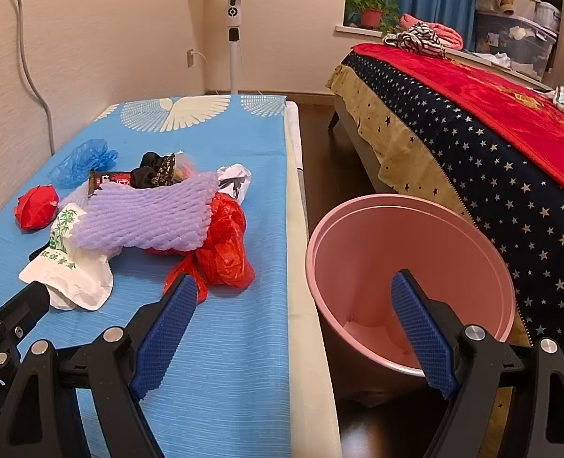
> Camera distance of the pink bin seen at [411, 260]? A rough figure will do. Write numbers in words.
Four hundred five millimetres.
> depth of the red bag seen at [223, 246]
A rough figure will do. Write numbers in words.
Two hundred forty-three millimetres.
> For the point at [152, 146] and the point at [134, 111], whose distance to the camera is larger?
The point at [134, 111].
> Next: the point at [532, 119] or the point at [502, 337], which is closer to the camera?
The point at [502, 337].
